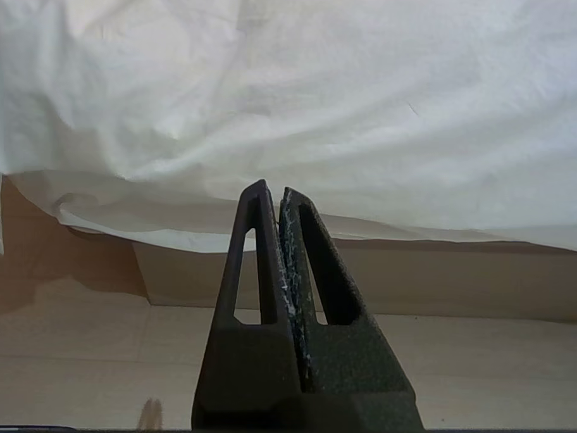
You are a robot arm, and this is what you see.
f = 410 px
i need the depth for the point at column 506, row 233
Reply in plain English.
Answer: Roughly 52.7cm from the viewpoint.
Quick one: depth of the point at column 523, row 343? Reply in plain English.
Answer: It's roughly 84.6cm from the lens.
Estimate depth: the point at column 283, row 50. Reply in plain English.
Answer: About 42.8cm from the camera.
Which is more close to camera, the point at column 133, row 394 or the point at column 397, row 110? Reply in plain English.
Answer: That's the point at column 397, row 110.
